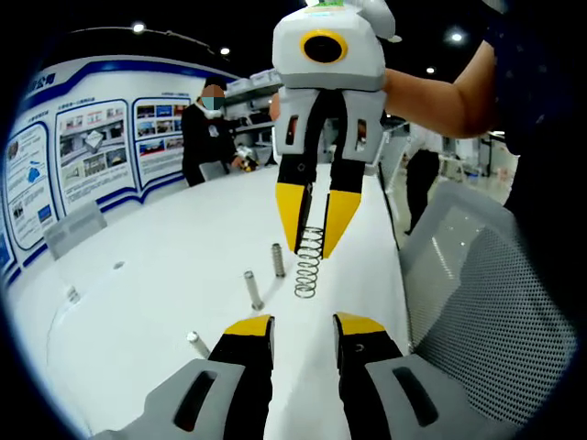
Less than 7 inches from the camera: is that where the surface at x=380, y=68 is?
Yes

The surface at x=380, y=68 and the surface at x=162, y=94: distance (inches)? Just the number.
111.3

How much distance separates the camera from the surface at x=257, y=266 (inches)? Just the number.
13.2

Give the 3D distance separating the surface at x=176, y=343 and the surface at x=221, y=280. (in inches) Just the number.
5.3

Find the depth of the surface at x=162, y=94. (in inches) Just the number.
63.2

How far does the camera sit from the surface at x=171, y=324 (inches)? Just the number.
8.0

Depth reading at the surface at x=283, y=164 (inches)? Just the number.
5.2

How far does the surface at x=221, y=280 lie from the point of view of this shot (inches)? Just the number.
11.7

